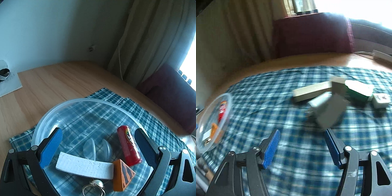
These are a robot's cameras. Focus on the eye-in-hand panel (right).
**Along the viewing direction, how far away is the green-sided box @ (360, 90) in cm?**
15.1

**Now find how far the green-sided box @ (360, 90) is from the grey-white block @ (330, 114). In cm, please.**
8.8

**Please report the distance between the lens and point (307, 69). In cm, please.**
28.9

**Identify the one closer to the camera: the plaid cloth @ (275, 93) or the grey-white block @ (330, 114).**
grey-white block

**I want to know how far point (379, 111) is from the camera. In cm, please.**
12.4

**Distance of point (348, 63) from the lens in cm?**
28.5

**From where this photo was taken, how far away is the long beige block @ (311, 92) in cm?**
18.5

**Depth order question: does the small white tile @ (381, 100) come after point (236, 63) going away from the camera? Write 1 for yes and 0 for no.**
0

